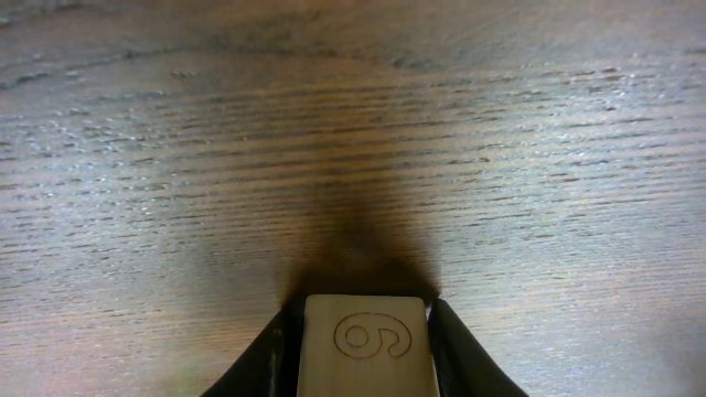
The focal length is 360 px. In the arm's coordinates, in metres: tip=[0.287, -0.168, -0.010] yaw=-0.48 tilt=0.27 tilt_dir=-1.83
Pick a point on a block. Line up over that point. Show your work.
Block: at (364, 345)
Going straight down, the gripper lands at: (349, 314)
Offset right in the image ≈ 0.003 m
Offset up in the image ≈ 0.012 m, ignoring height (the point only appears below the landing spot because of the viewpoint)
Image right, in the arm's axes = (cos(yaw), sin(yaw)) = (cos(-0.48), sin(-0.48)) = (0.887, -0.462)
Image up, in the arm's axes = (-sin(yaw), cos(yaw)) = (0.462, 0.887)
Move = offset right · image right + offset up · image up = 0.003 · (0.887, -0.462) + 0.012 · (0.462, 0.887) = (0.008, 0.009) m
Target = tip + move = (0.287, -0.168) + (0.008, 0.009) = (0.295, -0.159) m
Length of the move = √(0.008² + 0.009²) = 0.012 m
Lined up before moving (within 0.02 m)? 0.012 < 0.02, so yes
